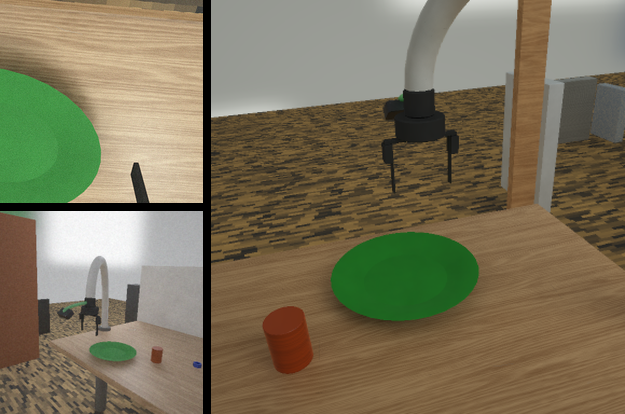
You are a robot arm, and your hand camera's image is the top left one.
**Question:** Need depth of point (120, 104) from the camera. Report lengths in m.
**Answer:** 0.265

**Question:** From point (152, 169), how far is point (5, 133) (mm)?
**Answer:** 194

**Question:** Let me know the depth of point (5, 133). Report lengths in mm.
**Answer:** 271

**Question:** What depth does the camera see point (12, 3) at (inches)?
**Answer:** 7.9

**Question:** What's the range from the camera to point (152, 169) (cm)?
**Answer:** 33.2

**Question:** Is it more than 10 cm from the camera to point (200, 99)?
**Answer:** Yes

